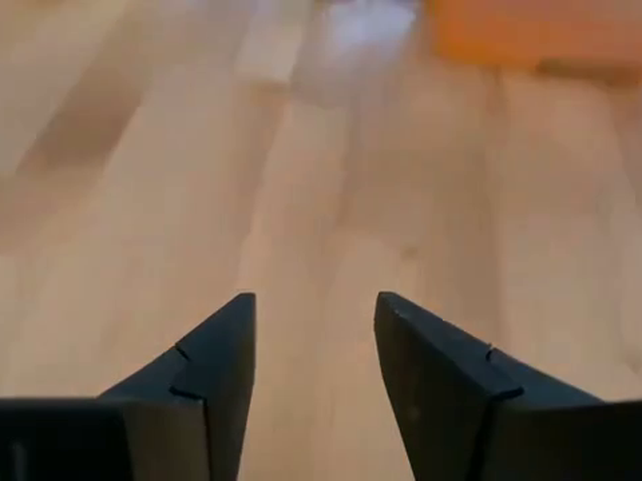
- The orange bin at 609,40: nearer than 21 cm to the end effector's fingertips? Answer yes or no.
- no
